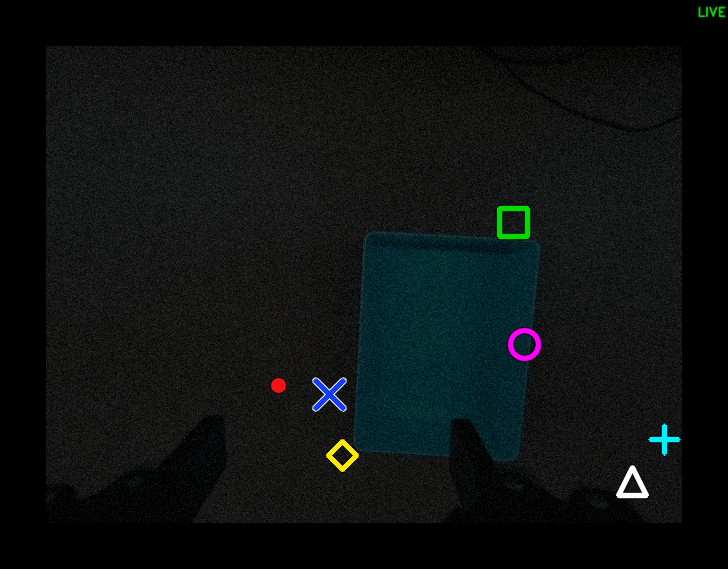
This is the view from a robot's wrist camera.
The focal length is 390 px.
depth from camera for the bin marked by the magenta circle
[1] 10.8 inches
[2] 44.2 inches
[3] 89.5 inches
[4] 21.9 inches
4
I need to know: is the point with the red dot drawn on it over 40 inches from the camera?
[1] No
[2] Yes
1
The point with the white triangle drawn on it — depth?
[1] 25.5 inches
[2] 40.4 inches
1
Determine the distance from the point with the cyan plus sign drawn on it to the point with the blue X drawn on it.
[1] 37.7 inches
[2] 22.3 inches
2
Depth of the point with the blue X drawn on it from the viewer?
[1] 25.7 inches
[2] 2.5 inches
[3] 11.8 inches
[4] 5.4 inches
1
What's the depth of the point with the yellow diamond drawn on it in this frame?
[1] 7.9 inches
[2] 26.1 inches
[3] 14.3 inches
2
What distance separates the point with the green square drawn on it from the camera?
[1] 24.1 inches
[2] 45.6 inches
1
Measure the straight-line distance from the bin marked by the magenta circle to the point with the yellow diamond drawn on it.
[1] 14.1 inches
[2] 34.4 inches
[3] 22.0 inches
1
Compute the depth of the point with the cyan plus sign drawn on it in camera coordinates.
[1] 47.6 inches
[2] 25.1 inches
2
